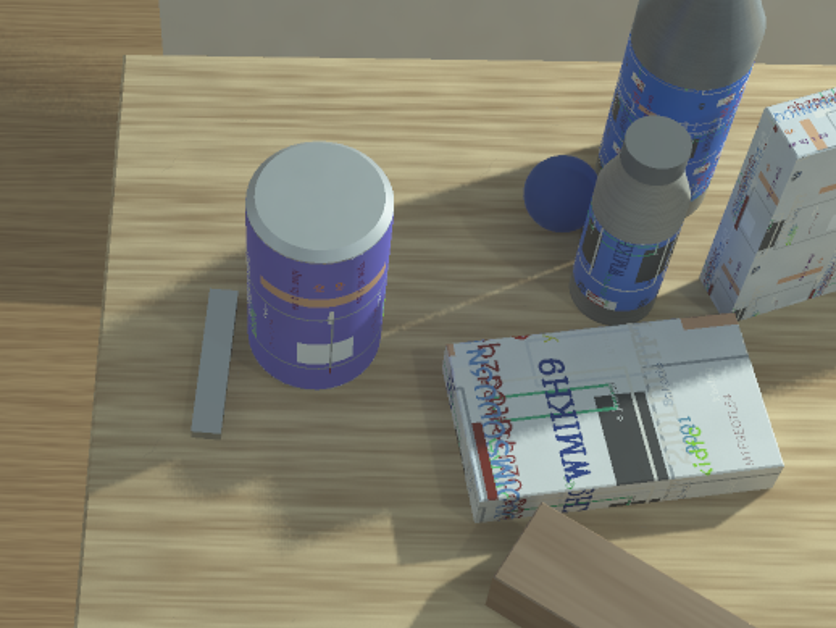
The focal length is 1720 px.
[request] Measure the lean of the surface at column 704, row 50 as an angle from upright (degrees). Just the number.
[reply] 24
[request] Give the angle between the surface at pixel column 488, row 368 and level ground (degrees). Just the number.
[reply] 0
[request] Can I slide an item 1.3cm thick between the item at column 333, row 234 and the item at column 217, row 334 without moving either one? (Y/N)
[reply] N
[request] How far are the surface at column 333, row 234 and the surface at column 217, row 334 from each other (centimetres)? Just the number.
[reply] 12.9
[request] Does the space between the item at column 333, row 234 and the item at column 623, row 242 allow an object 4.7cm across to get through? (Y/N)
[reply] Y
